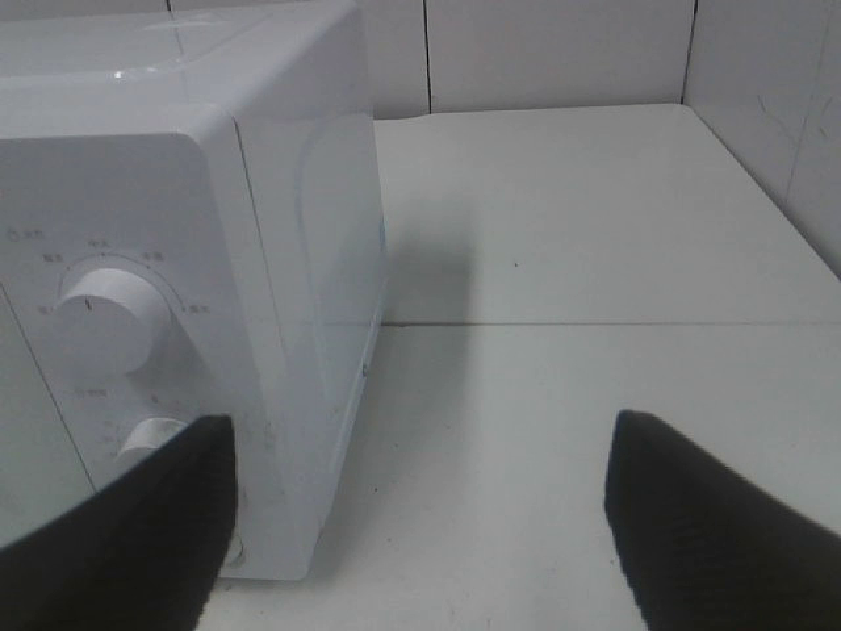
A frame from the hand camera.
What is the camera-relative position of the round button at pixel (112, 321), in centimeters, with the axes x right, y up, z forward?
(-10.9, -1.1, 23.5)
